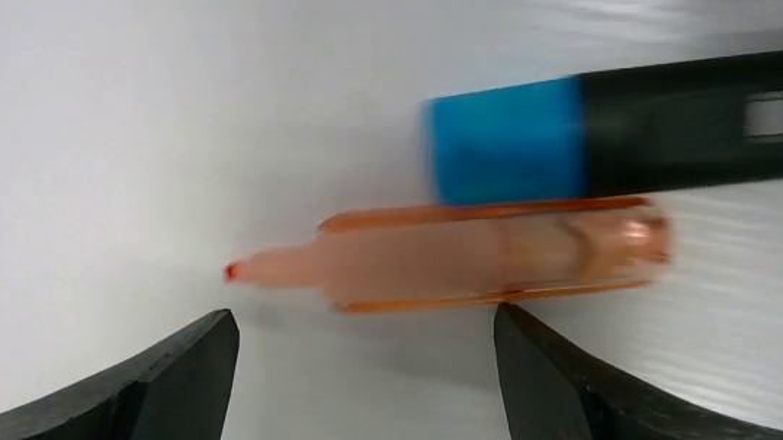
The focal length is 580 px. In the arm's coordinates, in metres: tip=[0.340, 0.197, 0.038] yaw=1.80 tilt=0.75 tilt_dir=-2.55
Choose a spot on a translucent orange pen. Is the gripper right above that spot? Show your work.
Translucent orange pen: pixel (384, 260)
Spot straight below the gripper: (372, 314)
Offset right in the picture ≈ 0.006 m
Offset up in the picture ≈ 0.016 m
Picture right, in the arm's axes = (cos(yaw), sin(yaw)) = (cos(1.80), sin(1.80)) = (-0.227, 0.974)
Picture up, in the arm's axes = (-sin(yaw), cos(yaw)) = (-0.974, -0.227)
Move = offset right × picture right + offset up × picture up = 0.006 × (-0.227, 0.974) + 0.016 × (-0.974, -0.227) = (-0.017, 0.002) m
Target = tip + move = (0.340, 0.197) + (-0.017, 0.002) = (0.323, 0.199) m
Length of the move = √((-0.017)² + 0.002²) = 0.017 m
Lined up (within 0.02 m)? 0.017 < 0.02, so yes
